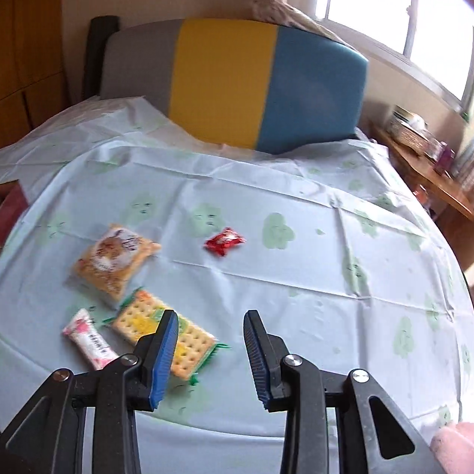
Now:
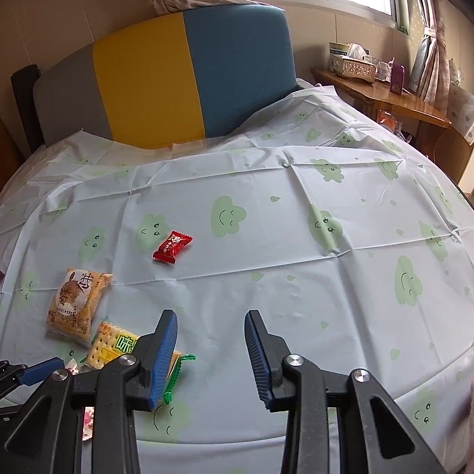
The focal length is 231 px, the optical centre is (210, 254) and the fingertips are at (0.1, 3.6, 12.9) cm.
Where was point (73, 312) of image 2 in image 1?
[110, 268]
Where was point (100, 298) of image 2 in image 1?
[141, 265]
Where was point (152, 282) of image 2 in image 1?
[198, 267]
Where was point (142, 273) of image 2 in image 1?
[189, 255]
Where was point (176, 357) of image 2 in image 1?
[212, 342]
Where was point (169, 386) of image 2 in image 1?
[198, 368]
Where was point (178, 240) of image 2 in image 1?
[232, 238]
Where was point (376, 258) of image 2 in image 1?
[386, 310]
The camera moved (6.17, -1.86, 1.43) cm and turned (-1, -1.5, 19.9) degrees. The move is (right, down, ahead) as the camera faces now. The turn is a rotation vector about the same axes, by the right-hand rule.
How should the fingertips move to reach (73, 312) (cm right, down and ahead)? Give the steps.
Same point in image 1: (110, 268)
Lens distortion: too large to triangulate
Estimated depth: about 21.6 cm
Right of the camera: about -14.9 cm
Down from the camera: about 6.3 cm
Offset = (right, down, depth) - fingertips = (-14.9, 6.3, 21.6) - (0.1, 3.6, 12.9) = (-15.0, 2.7, 8.7) cm
Would closing now pinch that exact spot? no
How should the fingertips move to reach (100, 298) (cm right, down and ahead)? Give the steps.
Same point in image 1: (141, 265)
Lens distortion: too large to triangulate
Estimated depth: about 24.3 cm
Right of the camera: about -12.7 cm
Down from the camera: about 5.1 cm
Offset = (right, down, depth) - fingertips = (-12.7, 5.1, 24.3) - (0.1, 3.6, 12.9) = (-12.8, 1.5, 11.4) cm
Would closing now pinch that exact spot? no
